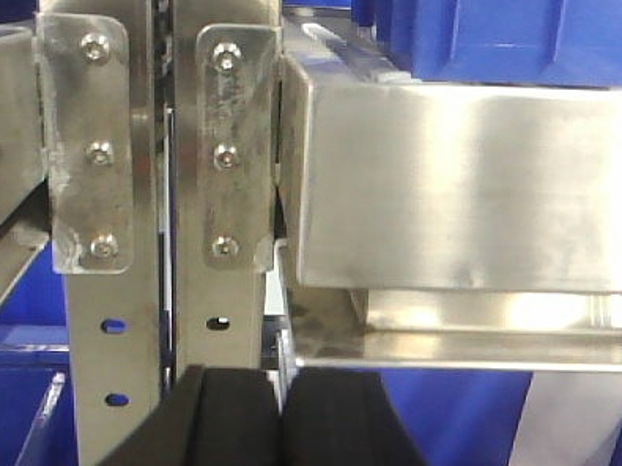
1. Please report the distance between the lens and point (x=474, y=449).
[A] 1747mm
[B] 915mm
[B]
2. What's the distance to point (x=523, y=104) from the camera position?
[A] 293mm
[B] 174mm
[A]
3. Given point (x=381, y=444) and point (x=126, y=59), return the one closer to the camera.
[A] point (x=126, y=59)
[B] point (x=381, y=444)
[B]
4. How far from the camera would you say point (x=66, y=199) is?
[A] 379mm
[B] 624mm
[A]
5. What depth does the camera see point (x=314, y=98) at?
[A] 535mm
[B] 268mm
[B]
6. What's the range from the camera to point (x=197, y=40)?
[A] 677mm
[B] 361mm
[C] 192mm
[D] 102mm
[B]
